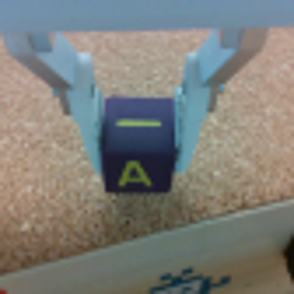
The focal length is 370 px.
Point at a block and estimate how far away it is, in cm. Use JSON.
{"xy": [138, 148], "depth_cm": 18.2}
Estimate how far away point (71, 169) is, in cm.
23.7
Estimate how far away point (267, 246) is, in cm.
26.1
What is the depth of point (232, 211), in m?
0.21
